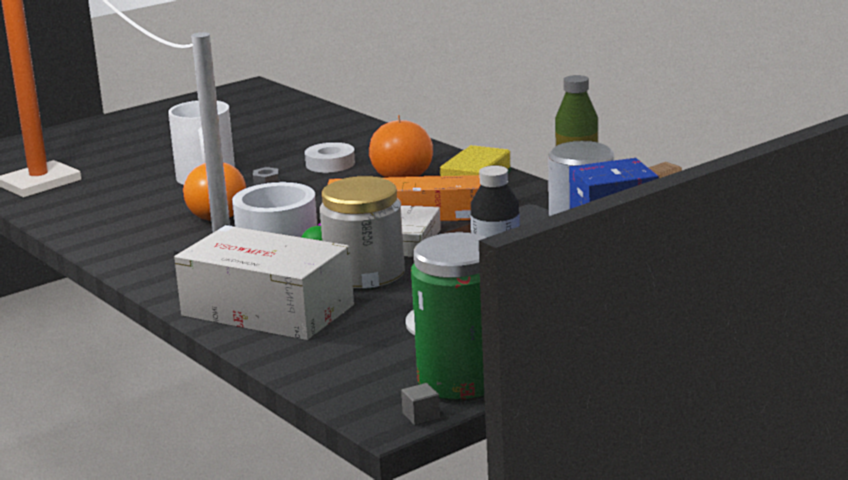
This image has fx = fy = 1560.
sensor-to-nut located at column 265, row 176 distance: 201 centimetres
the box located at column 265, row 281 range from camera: 159 centimetres
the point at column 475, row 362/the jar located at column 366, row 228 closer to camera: The point at column 475, row 362
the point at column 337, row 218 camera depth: 167 centimetres
